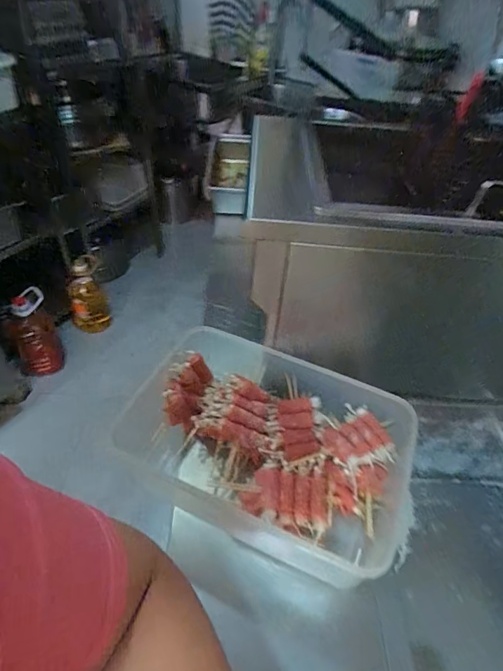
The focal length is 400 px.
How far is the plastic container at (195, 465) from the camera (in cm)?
49.7
